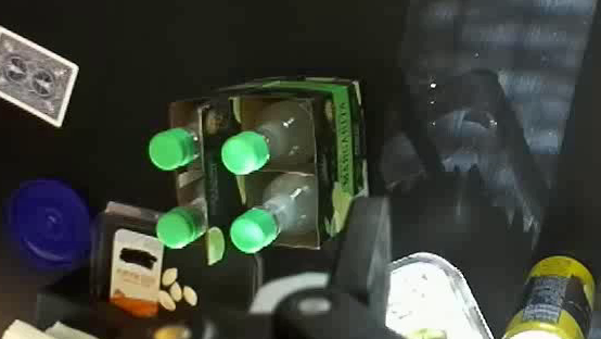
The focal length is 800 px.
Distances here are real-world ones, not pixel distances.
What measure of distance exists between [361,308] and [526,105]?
0.53 meters

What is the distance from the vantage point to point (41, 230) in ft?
2.77

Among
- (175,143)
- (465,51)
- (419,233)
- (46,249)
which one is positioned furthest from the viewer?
(46,249)

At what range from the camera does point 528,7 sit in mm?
593

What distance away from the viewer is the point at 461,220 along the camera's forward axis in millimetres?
658

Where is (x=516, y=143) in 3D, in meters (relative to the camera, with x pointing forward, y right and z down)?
(0.623, 0.173, -0.020)

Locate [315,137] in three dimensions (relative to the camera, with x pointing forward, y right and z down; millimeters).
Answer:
(582, 12, -23)

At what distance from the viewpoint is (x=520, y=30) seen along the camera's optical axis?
60.0cm

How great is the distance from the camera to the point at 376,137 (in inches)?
26.53

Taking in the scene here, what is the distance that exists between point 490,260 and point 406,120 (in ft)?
0.45

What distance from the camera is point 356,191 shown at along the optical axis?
0.66 meters

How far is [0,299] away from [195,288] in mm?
229

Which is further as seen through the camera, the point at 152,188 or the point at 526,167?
the point at 152,188

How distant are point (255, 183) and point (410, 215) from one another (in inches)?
6.03

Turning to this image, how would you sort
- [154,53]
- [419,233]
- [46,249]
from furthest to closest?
1. [46,249]
2. [154,53]
3. [419,233]

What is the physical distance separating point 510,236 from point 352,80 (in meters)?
0.18

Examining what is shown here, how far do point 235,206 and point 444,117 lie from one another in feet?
0.61

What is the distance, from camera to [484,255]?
0.66 m

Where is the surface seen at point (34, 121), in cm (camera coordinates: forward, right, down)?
(81.8, -24.6, -4.7)

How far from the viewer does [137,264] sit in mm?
806

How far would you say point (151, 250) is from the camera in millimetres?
796

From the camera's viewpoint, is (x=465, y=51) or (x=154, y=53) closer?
(x=465, y=51)

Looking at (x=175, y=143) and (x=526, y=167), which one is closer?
(x=175, y=143)
